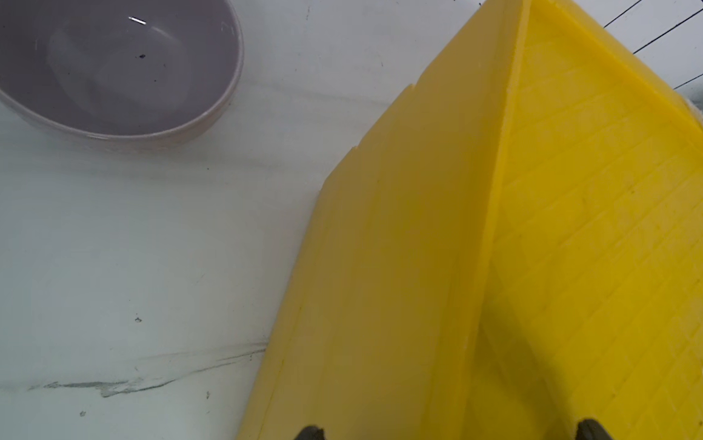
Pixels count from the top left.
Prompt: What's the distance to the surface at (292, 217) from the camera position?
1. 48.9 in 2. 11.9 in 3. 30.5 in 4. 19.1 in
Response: 2.

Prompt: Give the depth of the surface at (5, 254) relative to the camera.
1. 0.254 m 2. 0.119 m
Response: 1.

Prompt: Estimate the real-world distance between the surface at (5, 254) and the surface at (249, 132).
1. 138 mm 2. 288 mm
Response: 1.

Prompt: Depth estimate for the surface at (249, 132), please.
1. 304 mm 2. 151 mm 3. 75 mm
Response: 1.

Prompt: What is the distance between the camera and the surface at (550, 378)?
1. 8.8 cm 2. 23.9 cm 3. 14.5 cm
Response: 1.

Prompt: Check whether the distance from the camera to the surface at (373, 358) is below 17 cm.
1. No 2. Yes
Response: 2.

